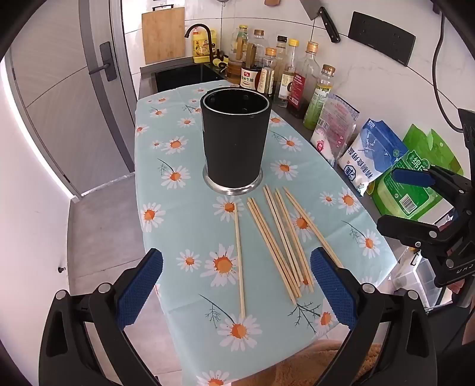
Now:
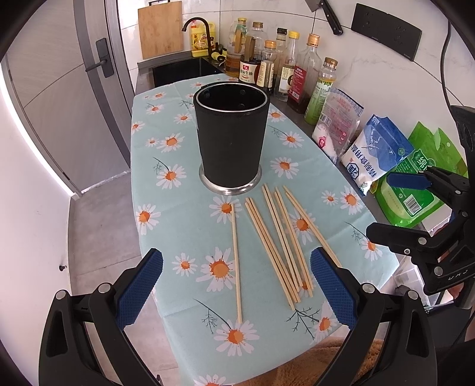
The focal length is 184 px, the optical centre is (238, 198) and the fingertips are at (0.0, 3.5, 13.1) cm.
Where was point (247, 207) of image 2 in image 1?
[249, 206]
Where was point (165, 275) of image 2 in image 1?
[169, 271]
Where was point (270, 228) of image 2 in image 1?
[271, 226]
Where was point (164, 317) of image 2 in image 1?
[167, 313]
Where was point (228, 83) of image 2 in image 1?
[232, 89]
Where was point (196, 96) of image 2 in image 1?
[203, 99]
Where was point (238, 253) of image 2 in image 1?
[241, 250]
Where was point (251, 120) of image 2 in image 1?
[255, 123]
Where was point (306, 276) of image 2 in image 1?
[307, 271]
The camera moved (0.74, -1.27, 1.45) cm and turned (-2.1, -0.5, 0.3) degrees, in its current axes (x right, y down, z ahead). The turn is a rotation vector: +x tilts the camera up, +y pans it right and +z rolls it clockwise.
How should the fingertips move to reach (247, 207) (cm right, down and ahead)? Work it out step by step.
Match in image 1: (249, 206)
Lens distortion: small
Without the rotation = (249, 206) rotated by (2.1, 0.5, -0.3) degrees = (251, 199)
Shift in y = 199 - 207 = -8 px, too small to triangulate
Estimated depth ≈ 31.4 cm
Right of the camera = (x - centre x) × depth / focal length = (247 - 238) × 31.4 / 184 = 1.5 cm
Down from the camera = (y - centre y) × depth / focal length = (207 - 198) × 31.4 / 184 = 1.5 cm
From the fingertips = (right, down, depth) - fingertips = (1.5, 1.5, 31.4) - (0.0, 3.5, 13.1) = (1.5, -2.0, 18.3) cm
Is that point where the fingertips would close? no
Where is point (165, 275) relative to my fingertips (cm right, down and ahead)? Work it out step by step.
Match in image 1: (169, 271)
Lens distortion: too large to triangulate
Estimated depth ≈ 24.5 cm
Right of the camera ≈ -11.1 cm
Down from the camera ≈ 11.7 cm
From the fingertips = (right, down, depth) - fingertips = (-11.1, 11.7, 24.5) - (0.0, 3.5, 13.1) = (-11.1, 8.2, 11.4) cm
Is that point where the fingertips would close? no
